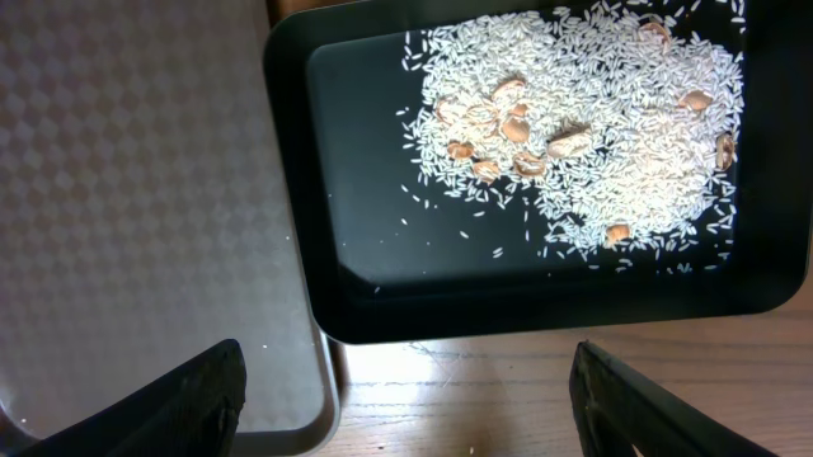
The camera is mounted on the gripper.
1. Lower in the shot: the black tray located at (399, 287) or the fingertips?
the fingertips
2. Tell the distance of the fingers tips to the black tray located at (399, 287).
18.4 centimetres
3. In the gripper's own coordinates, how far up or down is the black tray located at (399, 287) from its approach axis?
8.2 centimetres down
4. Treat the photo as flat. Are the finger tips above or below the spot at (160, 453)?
above
